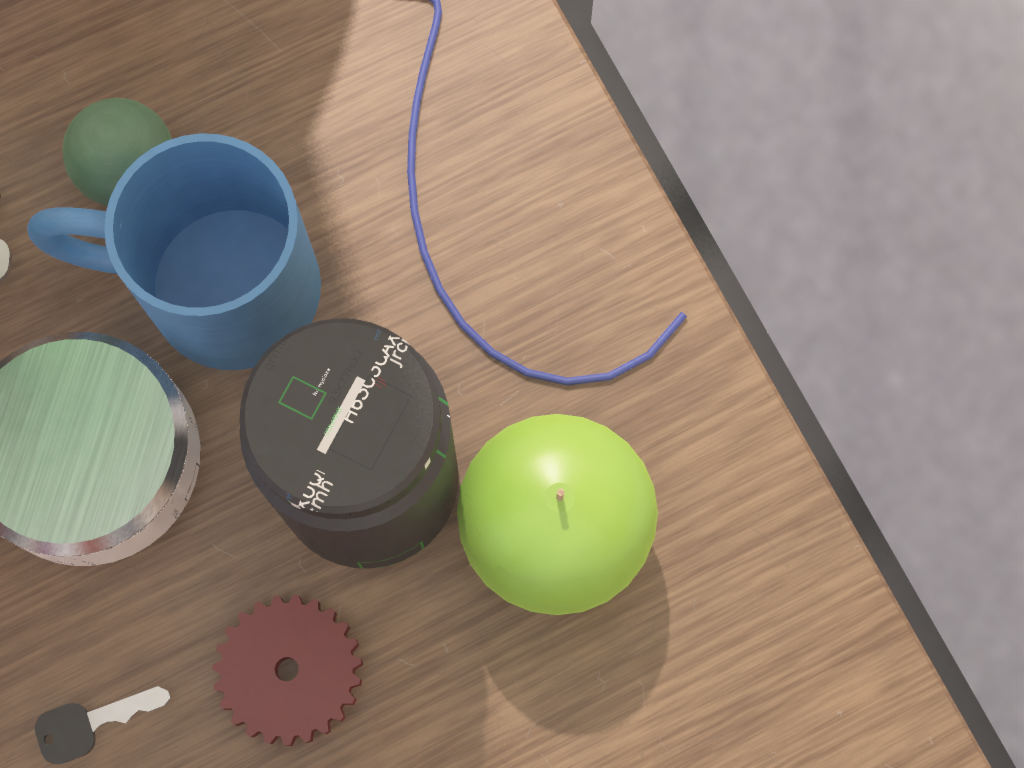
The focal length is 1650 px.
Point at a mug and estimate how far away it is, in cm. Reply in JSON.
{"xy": [200, 247], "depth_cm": 65.9}
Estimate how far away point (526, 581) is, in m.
0.576
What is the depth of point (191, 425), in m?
0.624
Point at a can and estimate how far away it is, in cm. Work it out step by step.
Position in the image: (91, 449)
Edges: (100, 334), (100, 564)
Apparent size = 564 − 334 = 230 px
Actual size ≈ 8.6 cm
Depth = focal length × actual size / apparent size = 1650 × 8.6 / 230 = 61.7 cm
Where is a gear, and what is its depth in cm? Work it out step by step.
Position in the image: (263, 658)
Edges: (234, 724), (335, 623)
Apparent size = √((335 − 234)² + (724 − 623)²) = 143 px
Actual size ≈ 5.2 cm
Depth = focal length × actual size / apparent size = 1650 × 5.2 / 143 = 60.0 cm
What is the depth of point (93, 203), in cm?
66.7
